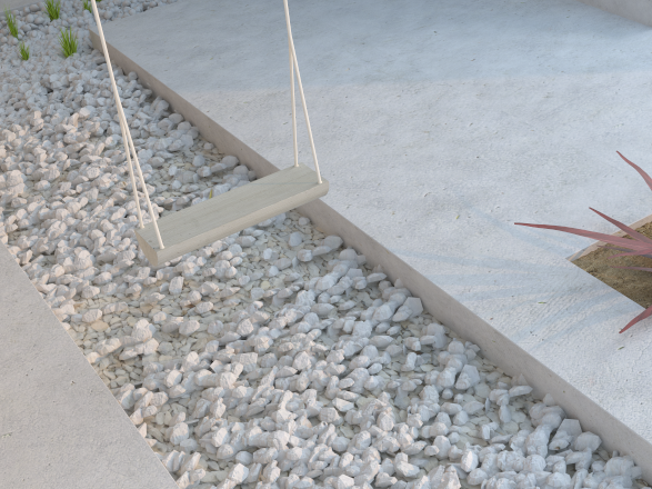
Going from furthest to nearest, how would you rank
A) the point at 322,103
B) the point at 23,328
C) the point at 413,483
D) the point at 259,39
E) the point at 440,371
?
the point at 259,39 → the point at 322,103 → the point at 23,328 → the point at 440,371 → the point at 413,483

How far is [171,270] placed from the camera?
289cm

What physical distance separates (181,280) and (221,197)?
528 millimetres

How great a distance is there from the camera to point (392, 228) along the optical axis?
2788mm

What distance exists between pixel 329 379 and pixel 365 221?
22.9 inches

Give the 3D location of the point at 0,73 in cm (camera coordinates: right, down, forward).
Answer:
(-138, -72, 423)

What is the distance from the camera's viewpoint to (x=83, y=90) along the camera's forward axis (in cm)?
400

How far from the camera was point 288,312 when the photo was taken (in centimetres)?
264

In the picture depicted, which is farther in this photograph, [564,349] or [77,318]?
[77,318]

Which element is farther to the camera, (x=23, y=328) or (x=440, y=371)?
(x=23, y=328)

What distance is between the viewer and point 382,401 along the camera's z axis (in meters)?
2.32

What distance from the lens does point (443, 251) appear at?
2667mm

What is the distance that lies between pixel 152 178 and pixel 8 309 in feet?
2.70

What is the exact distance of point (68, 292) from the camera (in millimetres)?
2836

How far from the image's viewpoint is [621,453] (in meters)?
2.11

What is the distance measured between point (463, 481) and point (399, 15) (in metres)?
2.48

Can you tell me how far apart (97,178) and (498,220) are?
1399 mm

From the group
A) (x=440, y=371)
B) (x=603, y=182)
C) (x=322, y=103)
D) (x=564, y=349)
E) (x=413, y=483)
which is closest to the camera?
(x=413, y=483)

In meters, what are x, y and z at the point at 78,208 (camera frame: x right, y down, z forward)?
(-0.81, -0.12, 3.22)

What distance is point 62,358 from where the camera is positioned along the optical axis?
8.36 ft

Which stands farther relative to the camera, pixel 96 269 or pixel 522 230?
pixel 96 269

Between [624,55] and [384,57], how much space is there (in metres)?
0.89

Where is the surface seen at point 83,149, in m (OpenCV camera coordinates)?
(-0.87, -0.34, 3.55)
